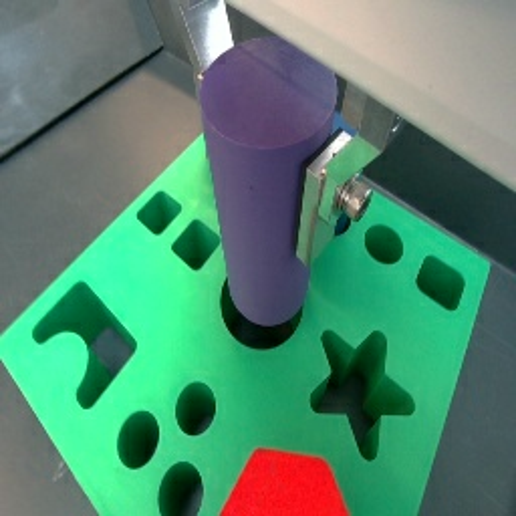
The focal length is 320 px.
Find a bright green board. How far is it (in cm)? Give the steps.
Position in the image: (396, 311)
Opposite edges: (45, 293), (444, 416)
Apparent size = √((444 − 45)² + (416 − 293)²) = 418 px
Actual size ≈ 24.6 cm
Depth = focal length × actual size / apparent size = 320 × 24.6 / 418 = 18.8 cm
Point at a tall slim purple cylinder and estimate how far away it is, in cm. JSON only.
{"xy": [267, 105], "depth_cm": 10.9}
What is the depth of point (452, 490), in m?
0.193
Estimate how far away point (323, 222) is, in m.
0.124
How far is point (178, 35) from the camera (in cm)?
40.7
